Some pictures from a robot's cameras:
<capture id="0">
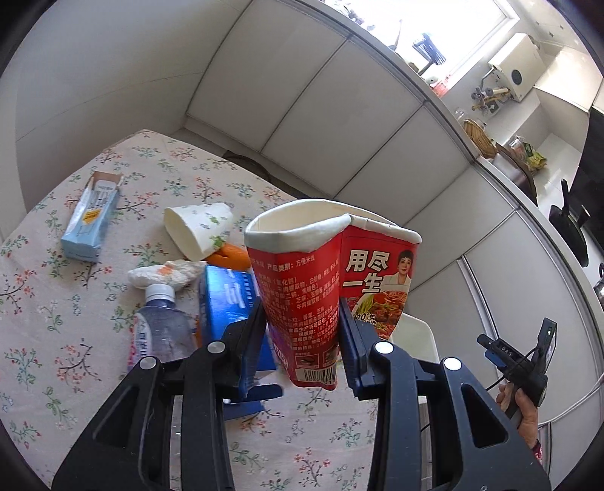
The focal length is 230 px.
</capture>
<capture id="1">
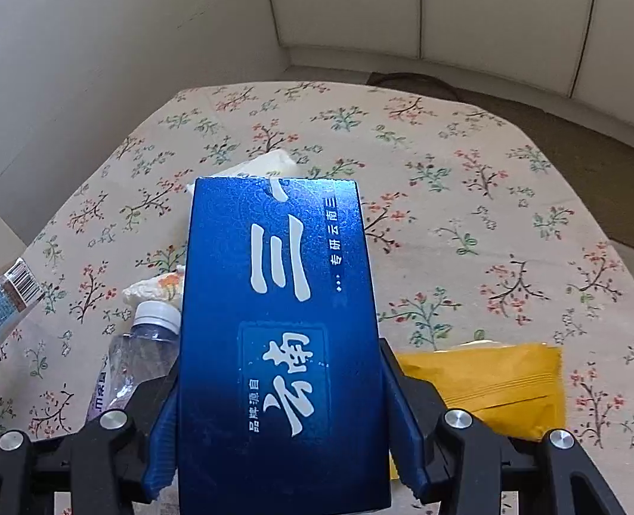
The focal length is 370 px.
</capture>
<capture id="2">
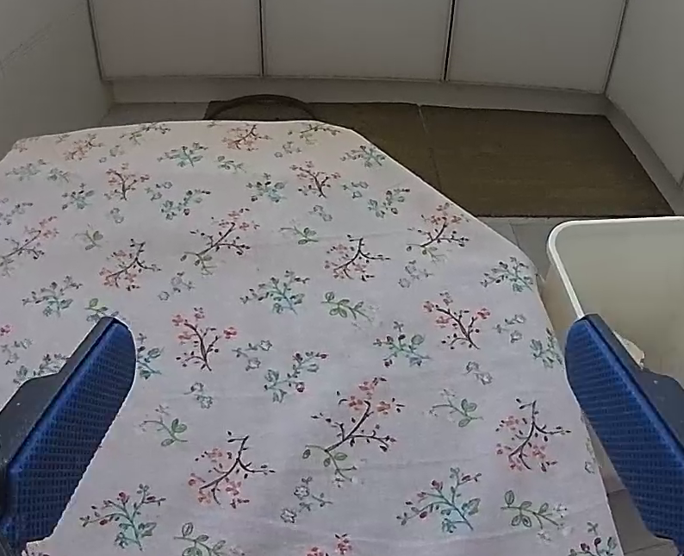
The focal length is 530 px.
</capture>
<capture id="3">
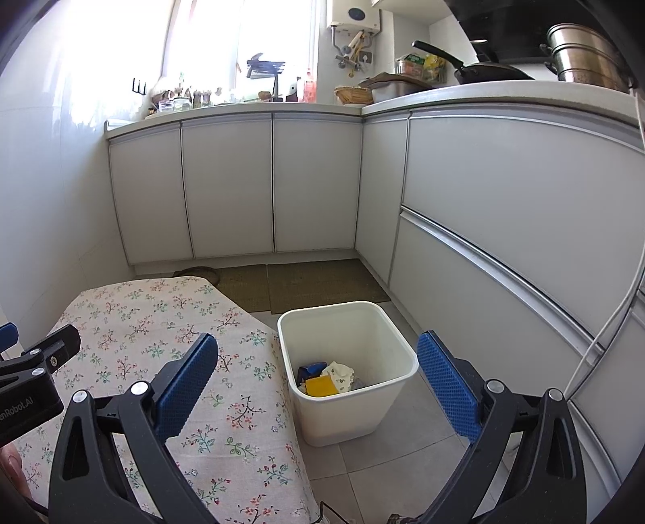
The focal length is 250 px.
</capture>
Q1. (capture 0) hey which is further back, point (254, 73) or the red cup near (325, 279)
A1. point (254, 73)

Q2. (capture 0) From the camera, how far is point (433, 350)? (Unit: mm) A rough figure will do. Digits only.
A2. 507

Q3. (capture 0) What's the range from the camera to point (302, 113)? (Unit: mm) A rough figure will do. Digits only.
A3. 818

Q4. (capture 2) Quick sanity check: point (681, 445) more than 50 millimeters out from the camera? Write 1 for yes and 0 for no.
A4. 1

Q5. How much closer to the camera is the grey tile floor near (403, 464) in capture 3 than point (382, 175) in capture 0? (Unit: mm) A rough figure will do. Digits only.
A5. 571

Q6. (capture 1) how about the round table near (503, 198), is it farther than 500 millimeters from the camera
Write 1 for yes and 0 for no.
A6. 0

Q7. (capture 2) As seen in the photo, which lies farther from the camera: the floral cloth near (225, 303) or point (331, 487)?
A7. floral cloth near (225, 303)

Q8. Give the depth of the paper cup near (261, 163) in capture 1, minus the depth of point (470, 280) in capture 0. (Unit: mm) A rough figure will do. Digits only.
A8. -410

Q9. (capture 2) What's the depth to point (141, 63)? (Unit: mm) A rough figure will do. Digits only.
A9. 1078

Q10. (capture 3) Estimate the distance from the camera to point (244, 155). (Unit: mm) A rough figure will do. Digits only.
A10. 947

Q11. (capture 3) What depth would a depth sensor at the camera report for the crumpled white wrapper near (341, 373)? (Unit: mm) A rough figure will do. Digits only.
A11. 533

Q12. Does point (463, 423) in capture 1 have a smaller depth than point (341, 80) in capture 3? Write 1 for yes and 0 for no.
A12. 1

